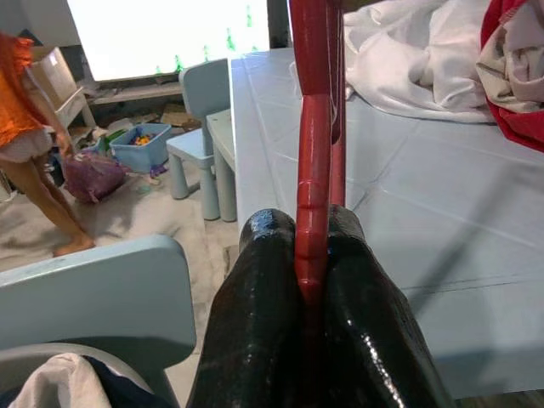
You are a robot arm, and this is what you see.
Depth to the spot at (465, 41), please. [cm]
It's about 33.7 cm away.

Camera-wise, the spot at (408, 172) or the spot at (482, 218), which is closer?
It looks like the spot at (482, 218) is nearer.

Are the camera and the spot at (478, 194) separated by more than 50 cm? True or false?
false

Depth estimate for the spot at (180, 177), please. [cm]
Its depth is about 152.4 cm.

